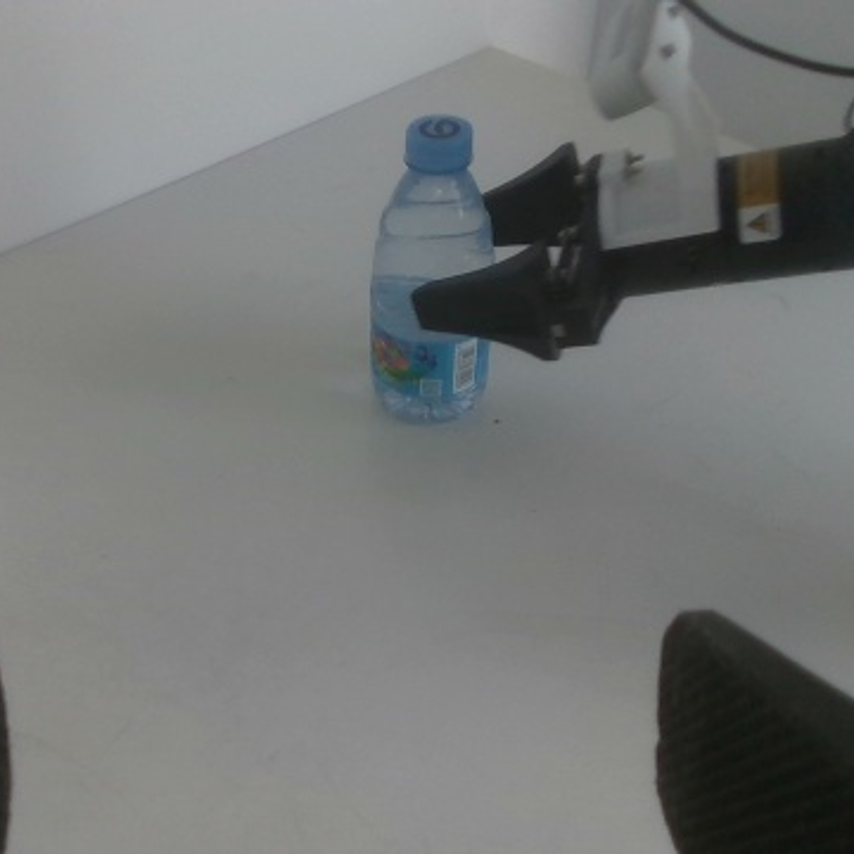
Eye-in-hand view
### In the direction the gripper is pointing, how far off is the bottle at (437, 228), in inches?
16.0 in

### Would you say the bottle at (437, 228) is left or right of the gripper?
right

